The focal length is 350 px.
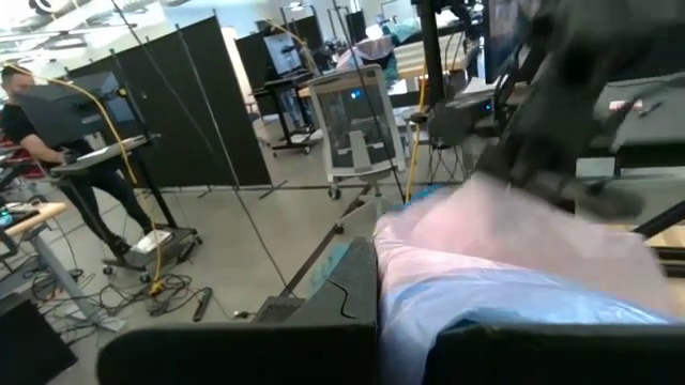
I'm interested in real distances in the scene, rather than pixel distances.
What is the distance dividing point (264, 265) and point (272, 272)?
0.369 ft

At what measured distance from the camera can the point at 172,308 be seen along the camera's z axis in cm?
222.3

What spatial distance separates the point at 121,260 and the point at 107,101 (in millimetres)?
1190

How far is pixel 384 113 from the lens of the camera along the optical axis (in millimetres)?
2026

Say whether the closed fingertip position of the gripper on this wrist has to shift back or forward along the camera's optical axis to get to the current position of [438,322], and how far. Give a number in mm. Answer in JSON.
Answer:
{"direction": "back", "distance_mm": 52}

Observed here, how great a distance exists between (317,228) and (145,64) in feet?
7.703

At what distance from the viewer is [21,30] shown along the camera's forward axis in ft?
12.712

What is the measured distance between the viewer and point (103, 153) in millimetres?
2293

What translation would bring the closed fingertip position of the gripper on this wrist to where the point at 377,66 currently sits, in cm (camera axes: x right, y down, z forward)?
(17.1, -74.7, 184.6)

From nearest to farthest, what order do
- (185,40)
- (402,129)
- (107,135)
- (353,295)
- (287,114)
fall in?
(353,295) < (402,129) < (107,135) < (185,40) < (287,114)

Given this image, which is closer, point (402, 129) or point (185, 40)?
point (402, 129)

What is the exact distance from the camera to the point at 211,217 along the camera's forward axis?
3.303 metres

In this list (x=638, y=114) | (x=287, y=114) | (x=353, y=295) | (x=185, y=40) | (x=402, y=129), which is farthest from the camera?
(x=287, y=114)

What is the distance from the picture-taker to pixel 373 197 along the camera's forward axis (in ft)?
9.233

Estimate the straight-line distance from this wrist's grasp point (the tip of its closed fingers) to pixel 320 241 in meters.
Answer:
2.398

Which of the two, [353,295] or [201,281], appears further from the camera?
[201,281]

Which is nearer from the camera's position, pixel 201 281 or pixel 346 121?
pixel 346 121

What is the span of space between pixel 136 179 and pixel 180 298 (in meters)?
1.091

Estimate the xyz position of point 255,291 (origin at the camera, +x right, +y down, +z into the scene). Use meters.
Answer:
(-0.564, 0.601, 2.171)

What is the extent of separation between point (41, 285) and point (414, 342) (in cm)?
297.2

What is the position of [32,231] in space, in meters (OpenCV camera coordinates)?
(-1.612, 0.185, 1.768)

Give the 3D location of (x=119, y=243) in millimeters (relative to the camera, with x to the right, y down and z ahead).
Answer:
(-1736, 366, 2643)

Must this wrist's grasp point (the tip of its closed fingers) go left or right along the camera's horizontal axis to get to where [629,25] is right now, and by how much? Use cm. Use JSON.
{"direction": "right", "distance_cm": 18.1}

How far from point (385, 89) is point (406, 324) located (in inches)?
79.74

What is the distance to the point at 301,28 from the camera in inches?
173.04

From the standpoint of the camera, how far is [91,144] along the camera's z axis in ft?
7.563

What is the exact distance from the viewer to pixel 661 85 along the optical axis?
3.626 ft
